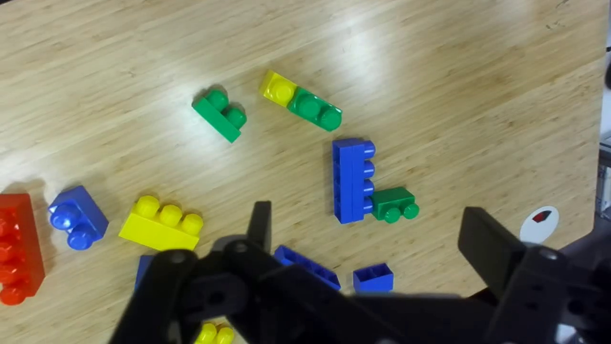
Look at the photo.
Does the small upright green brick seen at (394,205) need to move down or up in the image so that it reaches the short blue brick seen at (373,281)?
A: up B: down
B
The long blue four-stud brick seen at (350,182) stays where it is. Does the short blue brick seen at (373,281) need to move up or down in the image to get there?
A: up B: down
A
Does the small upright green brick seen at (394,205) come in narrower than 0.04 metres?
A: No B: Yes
A
